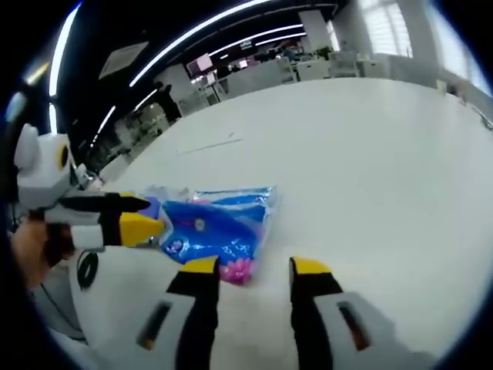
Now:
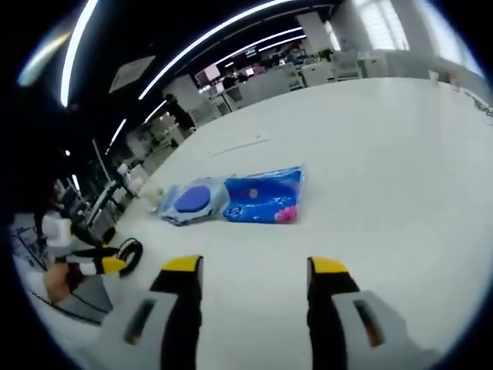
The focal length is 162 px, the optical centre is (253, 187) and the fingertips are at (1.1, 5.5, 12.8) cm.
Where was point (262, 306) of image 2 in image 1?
out of view
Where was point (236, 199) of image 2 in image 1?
[180, 228]
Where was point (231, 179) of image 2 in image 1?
[172, 203]
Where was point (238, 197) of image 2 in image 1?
[181, 227]
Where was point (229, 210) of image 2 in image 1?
[170, 243]
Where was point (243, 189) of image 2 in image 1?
[187, 217]
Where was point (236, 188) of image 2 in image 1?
[177, 215]
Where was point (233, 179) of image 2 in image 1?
[176, 202]
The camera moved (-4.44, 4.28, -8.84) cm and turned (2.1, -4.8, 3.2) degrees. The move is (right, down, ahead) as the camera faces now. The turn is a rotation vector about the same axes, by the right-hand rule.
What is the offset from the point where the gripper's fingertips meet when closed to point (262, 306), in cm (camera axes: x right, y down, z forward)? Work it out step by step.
Match in image 1: out of view, so can't triangulate
Depth by eye ~ 14.1 cm
Right of the camera ~ 0.9 cm
Down from the camera ~ 12.9 cm
Offset = (right, down, depth) - fingertips = (0.9, 12.9, 14.1) - (1.1, 5.5, 12.8) = (-0.2, 7.4, 1.3) cm
Between the fingers? no
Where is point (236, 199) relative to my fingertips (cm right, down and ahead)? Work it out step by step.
Match in image 1: (180, 228)
Lens distortion: too large to triangulate
Depth by eye ~ 27.7 cm
Right of the camera = (x - centre x) * depth / focal length = (236 - 253) * 27.7 / 162 = -2.9 cm
Down from the camera = (y - centre y) * depth / focal length = (199 - 187) * 27.7 / 162 = 2.1 cm
Offset = (right, down, depth) - fingertips = (-2.9, 2.1, 27.7) - (1.1, 5.5, 12.8) = (-4.0, -3.4, 14.9) cm
Between the fingers? no
